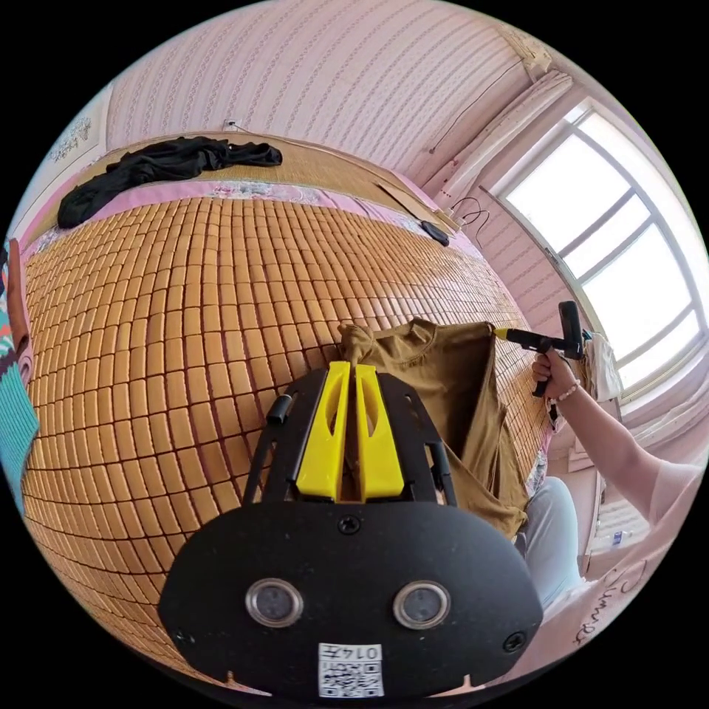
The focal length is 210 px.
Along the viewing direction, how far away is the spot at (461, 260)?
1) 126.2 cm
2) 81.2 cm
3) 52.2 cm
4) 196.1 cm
2

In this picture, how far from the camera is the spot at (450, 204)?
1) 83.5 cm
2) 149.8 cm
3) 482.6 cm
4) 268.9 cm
2

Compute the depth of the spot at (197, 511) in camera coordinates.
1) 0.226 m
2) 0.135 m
2

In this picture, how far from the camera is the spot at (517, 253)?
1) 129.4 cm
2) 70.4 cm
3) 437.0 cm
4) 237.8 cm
1

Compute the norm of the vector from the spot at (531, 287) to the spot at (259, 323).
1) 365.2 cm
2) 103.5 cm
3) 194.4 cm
3

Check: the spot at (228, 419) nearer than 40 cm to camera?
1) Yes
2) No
1

